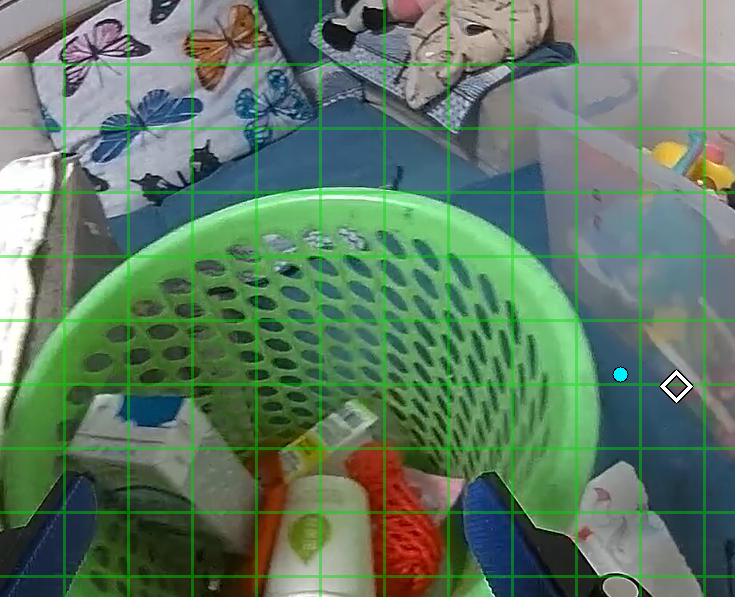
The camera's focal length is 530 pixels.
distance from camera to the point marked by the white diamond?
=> The camera is 19 inches from the point marked by the white diamond.
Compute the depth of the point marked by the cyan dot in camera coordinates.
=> It's 21 inches away.
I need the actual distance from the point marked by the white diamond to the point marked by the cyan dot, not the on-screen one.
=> About 3 inches.
